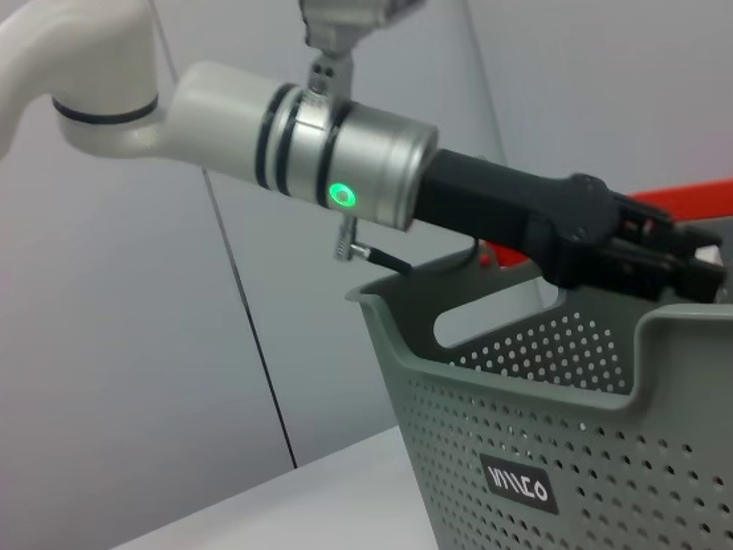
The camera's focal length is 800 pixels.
[INFO] the spot at pixel (233, 487) observed depth: 88.4 cm
[INFO] the spot at pixel (102, 532) depth from viewpoint: 85.1 cm
[INFO] distance the spot at pixel (317, 13) to the spot at pixel (233, 487): 60.3 cm
[INFO] camera-nearest of the spot at pixel (114, 416) and the spot at pixel (418, 427): the spot at pixel (418, 427)
